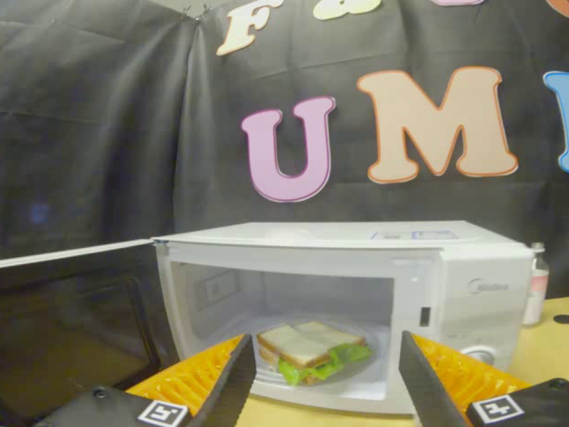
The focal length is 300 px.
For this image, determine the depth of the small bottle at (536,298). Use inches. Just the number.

15.1

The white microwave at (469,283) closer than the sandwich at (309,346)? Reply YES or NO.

YES.

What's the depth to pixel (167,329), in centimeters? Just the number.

33.4

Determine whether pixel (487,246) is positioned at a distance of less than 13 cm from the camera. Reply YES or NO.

NO.

